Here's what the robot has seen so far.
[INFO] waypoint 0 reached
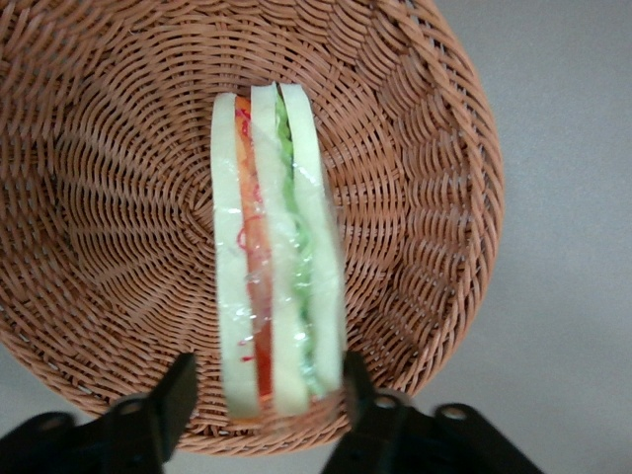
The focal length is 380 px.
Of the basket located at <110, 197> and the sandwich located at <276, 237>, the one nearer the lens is the sandwich.
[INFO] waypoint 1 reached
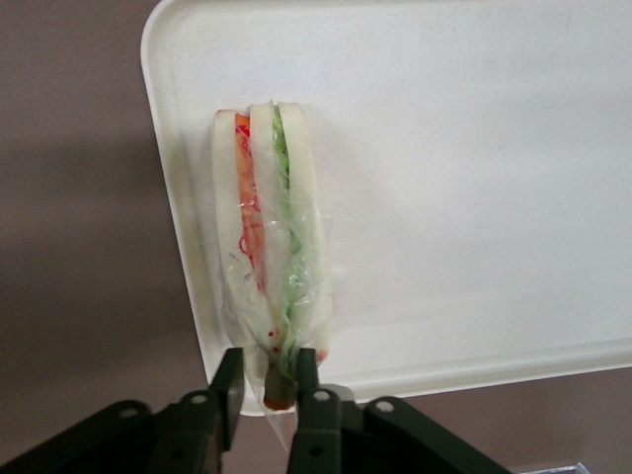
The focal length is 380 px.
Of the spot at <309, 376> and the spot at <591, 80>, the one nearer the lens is the spot at <309, 376>.
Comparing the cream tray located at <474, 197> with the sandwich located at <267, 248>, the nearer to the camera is the sandwich.
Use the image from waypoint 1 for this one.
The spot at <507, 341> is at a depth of 293 millimeters.
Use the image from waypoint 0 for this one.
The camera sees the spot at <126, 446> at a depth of 88 millimeters.
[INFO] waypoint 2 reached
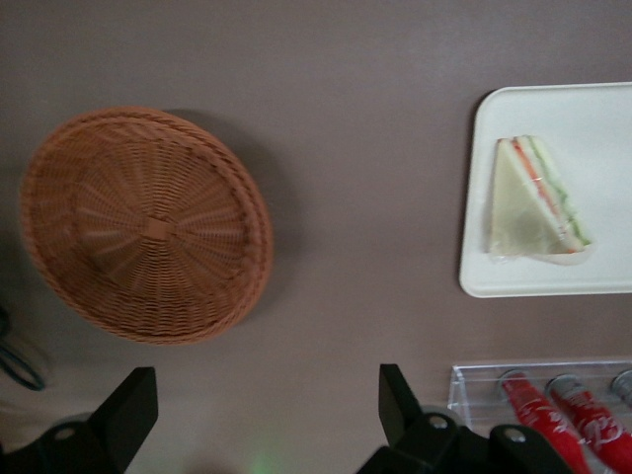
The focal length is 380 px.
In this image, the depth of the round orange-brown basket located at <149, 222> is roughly 476 millimeters.
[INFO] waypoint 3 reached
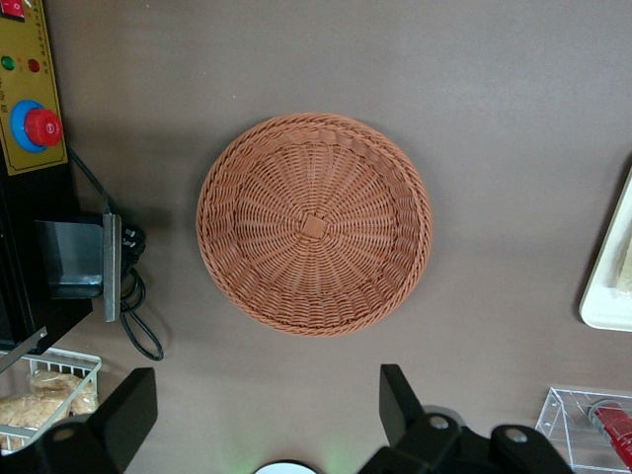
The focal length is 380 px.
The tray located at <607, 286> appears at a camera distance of 530 millimeters.
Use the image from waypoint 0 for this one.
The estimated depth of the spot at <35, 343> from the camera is 229 millimeters.
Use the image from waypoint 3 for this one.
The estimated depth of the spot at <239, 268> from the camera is 529 millimeters.
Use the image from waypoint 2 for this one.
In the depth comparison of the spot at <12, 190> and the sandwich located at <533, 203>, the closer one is the sandwich located at <533, 203>.
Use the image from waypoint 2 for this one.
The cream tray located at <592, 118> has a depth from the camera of 442 millimeters.
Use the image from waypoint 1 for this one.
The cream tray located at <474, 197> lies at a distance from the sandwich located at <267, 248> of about 153 millimeters.
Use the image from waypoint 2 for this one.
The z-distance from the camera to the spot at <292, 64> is 424 millimeters.
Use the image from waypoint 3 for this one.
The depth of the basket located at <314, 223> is 509 millimeters.
